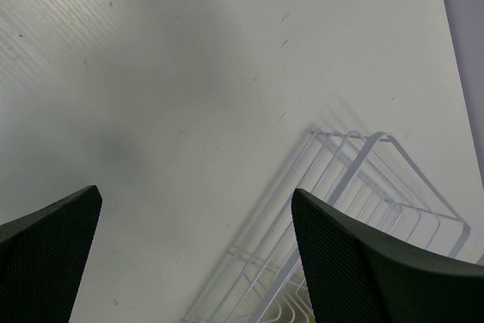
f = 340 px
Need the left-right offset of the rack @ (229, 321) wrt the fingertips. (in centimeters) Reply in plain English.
About 4 cm right, I think.
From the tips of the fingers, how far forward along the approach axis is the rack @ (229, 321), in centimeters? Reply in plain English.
4 cm or so.
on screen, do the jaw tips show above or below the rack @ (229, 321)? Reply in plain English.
The jaw tips appear above the rack @ (229, 321) in the picture.
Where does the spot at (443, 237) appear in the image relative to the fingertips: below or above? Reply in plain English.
The spot at (443, 237) appears below the fingertips in the image.
